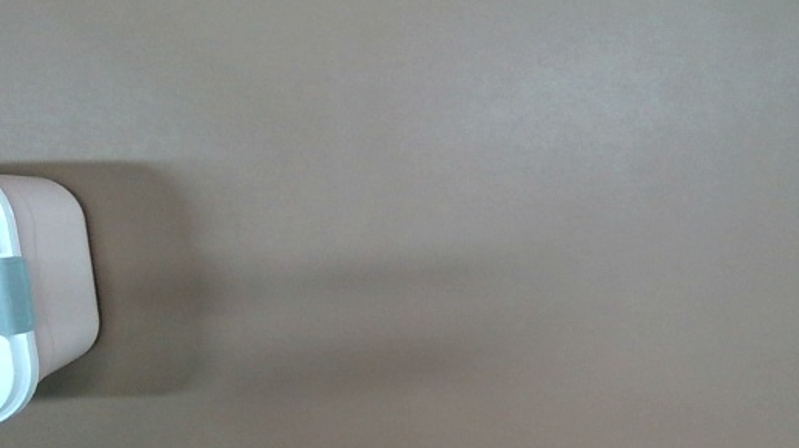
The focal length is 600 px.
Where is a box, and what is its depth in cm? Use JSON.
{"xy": [20, 300], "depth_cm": 49.9}
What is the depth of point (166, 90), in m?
0.601
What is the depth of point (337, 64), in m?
0.591
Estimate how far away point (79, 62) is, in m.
0.599
